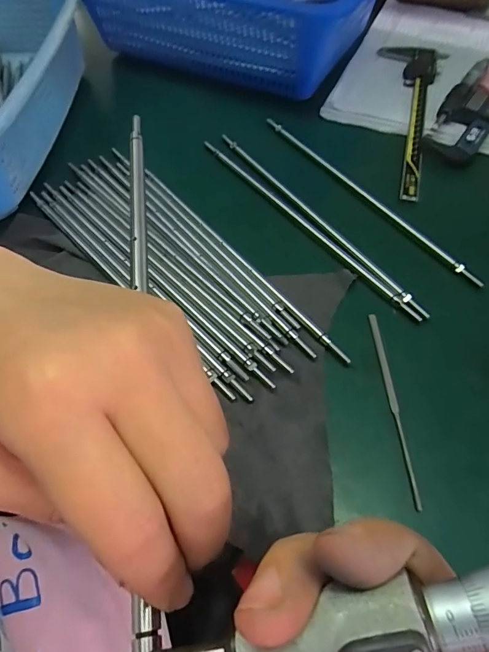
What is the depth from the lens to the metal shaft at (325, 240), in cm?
37.6
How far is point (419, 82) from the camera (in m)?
0.455
